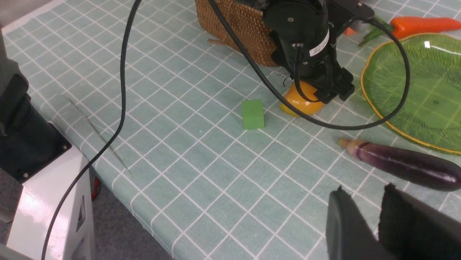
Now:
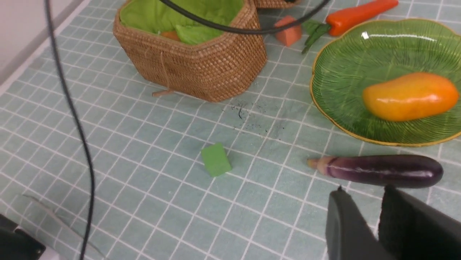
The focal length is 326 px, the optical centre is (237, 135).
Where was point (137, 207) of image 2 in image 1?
[167, 135]
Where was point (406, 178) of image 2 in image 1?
[430, 176]
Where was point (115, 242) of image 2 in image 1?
[139, 159]
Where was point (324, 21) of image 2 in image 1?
[388, 22]
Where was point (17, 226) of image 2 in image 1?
[49, 120]
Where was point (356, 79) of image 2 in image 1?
[404, 82]
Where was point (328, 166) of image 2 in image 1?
[358, 148]
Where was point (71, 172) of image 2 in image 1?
[112, 89]
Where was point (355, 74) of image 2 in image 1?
[404, 78]
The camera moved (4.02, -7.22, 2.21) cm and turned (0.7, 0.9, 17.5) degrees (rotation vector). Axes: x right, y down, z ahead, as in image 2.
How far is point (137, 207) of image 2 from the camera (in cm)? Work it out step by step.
Match in image 1: (167, 135)
Lens distortion: small
With the camera's turn undone = (167, 135) rotated by (-0.7, -0.9, -17.5) degrees = (166, 161)
Disparity in y = 161 - 207 = -46 px
Pixels from centre = 161 - 135 = 26 px
Depth = (focal length · move down - pixels from centre · move ahead) / disparity = (326 · (-7.22) - 26 · 2.21) / (-46) = (-2353.72 - 57.46) / (-46) = -2411.18 / (-46) = 52.4 cm
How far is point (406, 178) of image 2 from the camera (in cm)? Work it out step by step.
Match in image 1: (430, 176)
Lens distortion: small
With the camera's turn undone = (430, 176) rotated by (-0.7, -0.9, -17.5) degrees = (427, 121)
Disparity in y = 121 - 178 = -57 px
Pixels from centre = 121 - 135 = -14 px
Depth = (focal length · move down - pixels from centre · move ahead) / disparity = (326 · (-7.22) - (-14) · 2.21) / (-57) = (-2353.72 - (-30.94)) / (-57) = -2322.78 / (-57) = 40.8 cm
